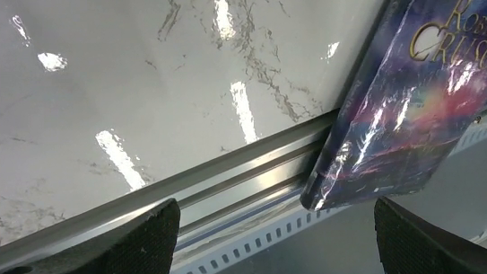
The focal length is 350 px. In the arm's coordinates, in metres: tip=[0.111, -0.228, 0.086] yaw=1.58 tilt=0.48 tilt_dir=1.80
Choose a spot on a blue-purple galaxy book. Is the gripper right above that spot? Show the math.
Blue-purple galaxy book: at (467, 4)
Where the gripper would land: (210, 102)
Error right in the image ≈ 0.161 m
Error up in the image ≈ 0.036 m
Image right, in the arm's axes = (cos(yaw), sin(yaw)) = (cos(1.58), sin(1.58)) = (-0.009, 1.000)
Image up, in the arm's axes = (-sin(yaw), cos(yaw)) = (-1.000, -0.009)
Move = error right * image right + error up * image up = 0.161 * (-0.009, 1.000) + 0.036 * (-1.000, -0.009) = (-0.037, 0.161) m
Goal = tip + move = (0.111, -0.228) + (-0.037, 0.161) = (0.074, -0.067) m
Distance to move = sqrt((-0.037)^2 + 0.161^2) = 0.165 m
Lined up (within 0.02 m)? 0.165 >= 0.02, so no
